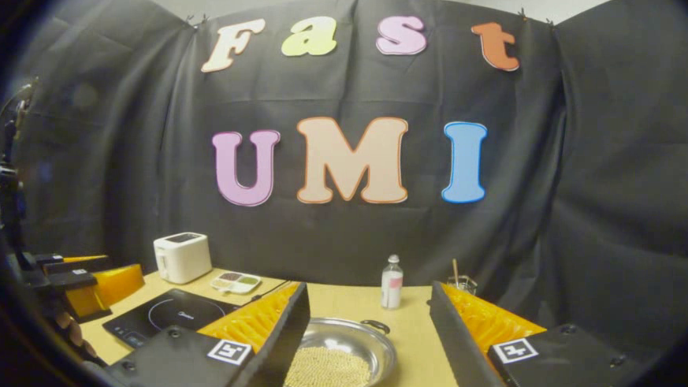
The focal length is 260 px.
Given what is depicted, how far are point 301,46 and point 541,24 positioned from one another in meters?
1.133

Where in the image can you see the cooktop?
(169,315)

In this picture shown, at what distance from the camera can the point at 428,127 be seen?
0.779 metres

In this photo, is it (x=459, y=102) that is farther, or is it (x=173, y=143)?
(x=173, y=143)

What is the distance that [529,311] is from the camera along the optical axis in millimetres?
721

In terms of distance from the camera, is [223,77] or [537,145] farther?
[223,77]

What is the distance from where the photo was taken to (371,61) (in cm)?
79.3

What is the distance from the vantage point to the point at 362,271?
2.820 ft

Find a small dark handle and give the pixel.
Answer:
[377, 324]

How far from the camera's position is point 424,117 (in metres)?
0.778

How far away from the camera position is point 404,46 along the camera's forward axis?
0.771 metres

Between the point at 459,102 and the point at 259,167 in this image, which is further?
the point at 259,167

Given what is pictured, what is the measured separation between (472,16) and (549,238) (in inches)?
42.79

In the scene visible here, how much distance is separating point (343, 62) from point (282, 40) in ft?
1.009

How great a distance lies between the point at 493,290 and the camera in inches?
31.72

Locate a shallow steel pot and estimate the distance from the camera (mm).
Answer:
[340, 363], 423 mm

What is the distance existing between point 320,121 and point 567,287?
114.6 centimetres

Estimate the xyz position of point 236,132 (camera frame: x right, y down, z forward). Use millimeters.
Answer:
(-417, -254, 877)

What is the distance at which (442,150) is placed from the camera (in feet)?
2.554

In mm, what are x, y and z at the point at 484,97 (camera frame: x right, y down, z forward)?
(491, -386, 734)
